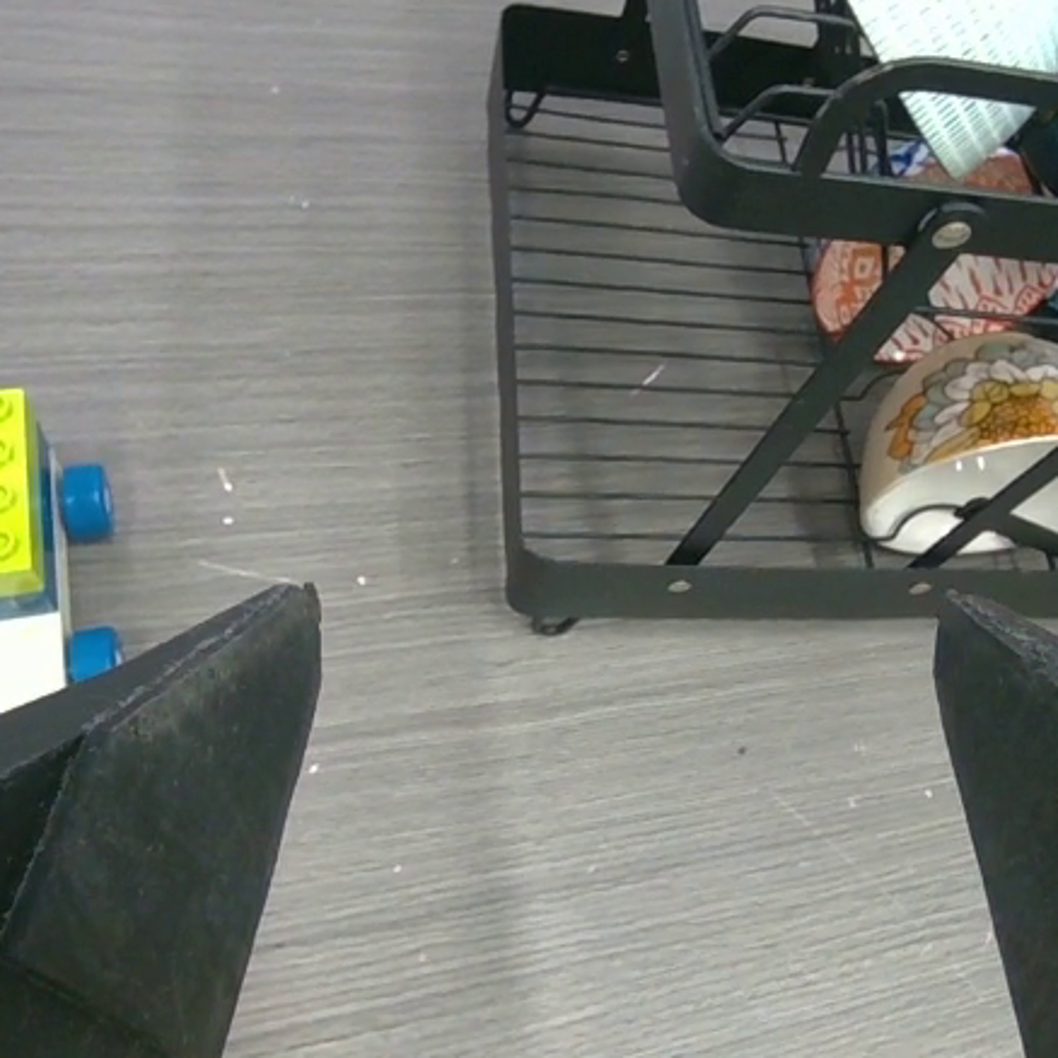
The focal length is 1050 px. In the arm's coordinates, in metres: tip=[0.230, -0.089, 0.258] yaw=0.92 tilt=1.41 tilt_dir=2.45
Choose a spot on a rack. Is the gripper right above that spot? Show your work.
Rack: at (689, 141)
Going straight down, the gripper lands at: (449, 898)
Offset right in the image: about 0.013 m
Offset up in the image: about 0.104 m
Image right, in the arm's axes = (cos(yaw), sin(yaw)) = (cos(0.92), sin(0.92)) = (0.606, 0.796)
Image up, in the arm's axes = (-sin(yaw), cos(yaw)) = (-0.796, 0.606)
Move = offset right * image right + offset up * image up = 0.013 * (0.606, 0.796) + 0.104 * (-0.796, 0.606) = (-0.075, 0.073) m
Target = tip + move = (0.230, -0.089) + (-0.075, 0.073) = (0.155, -0.016) m
Distance to move = sqrt((-0.075)^2 + 0.073^2) = 0.105 m
Lined up (within 0.02 m)? 0.105 >= 0.02, so no
